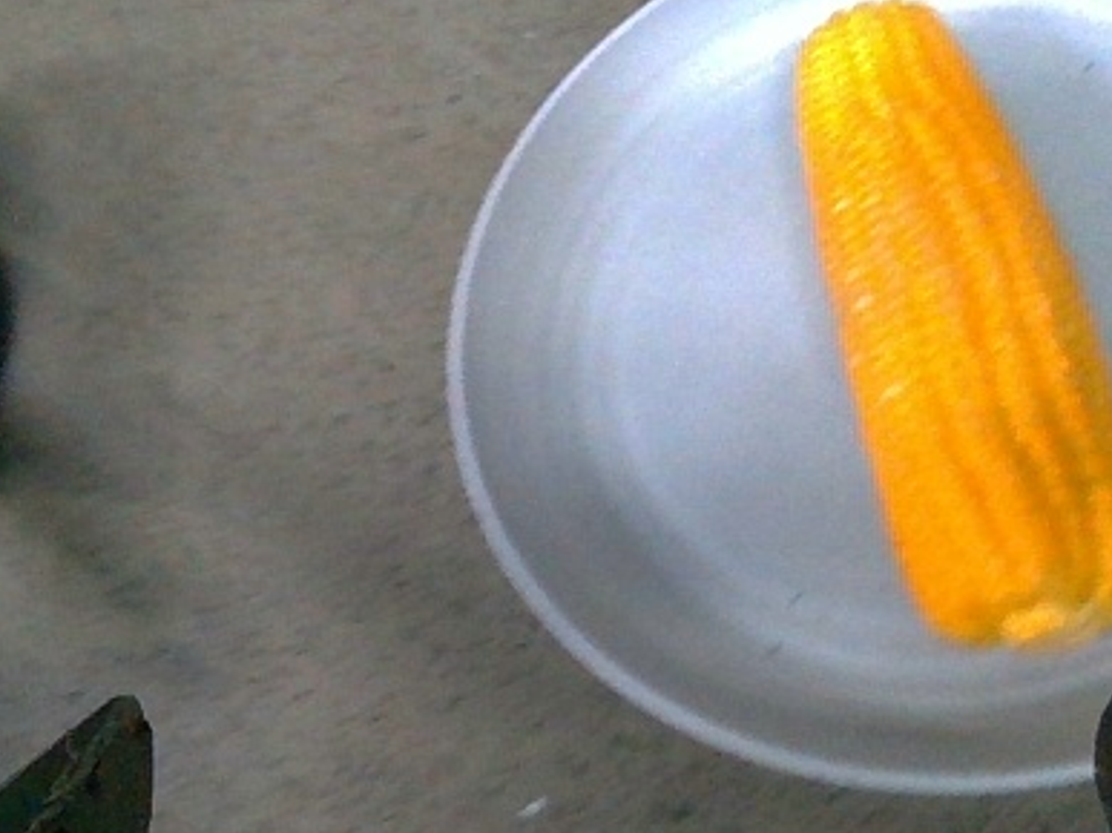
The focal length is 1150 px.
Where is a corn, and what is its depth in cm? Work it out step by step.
Position in the image: (1021, 504)
Endpoints: (846, 366), (1079, 285)
Span in the image = sqrt((1079 - 846)^2 + (366 - 285)^2) = 247 px
True span: about 4.8 cm
Depth = focal length * true span / span in the image = 1150 * 4.8 / 247 = 22.3 cm
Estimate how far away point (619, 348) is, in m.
0.30
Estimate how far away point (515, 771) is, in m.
0.28
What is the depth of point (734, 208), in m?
0.30
